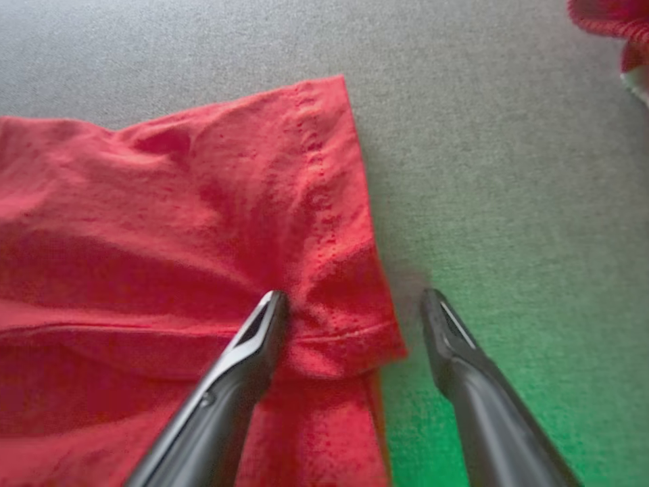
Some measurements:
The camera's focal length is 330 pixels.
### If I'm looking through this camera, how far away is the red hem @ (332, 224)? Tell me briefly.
Its depth is about 10.5cm.

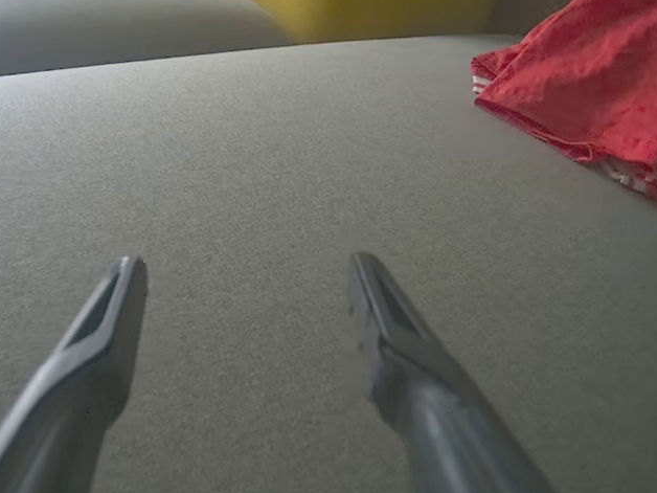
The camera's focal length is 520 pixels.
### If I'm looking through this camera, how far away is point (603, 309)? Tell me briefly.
Its depth is about 28.0cm.

